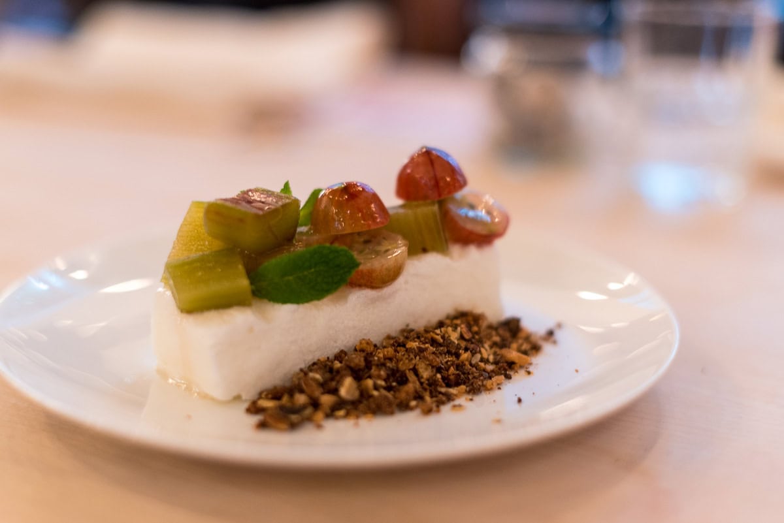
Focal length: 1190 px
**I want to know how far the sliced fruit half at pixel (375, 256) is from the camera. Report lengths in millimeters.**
around 336 millimeters

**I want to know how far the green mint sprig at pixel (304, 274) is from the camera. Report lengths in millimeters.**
around 319 millimeters

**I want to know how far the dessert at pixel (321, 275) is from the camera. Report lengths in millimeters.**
around 321 millimeters

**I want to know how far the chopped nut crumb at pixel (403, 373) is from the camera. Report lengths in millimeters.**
around 320 millimeters

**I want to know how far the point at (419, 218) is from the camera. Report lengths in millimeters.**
around 354 millimeters

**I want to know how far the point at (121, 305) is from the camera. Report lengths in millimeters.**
around 370 millimeters

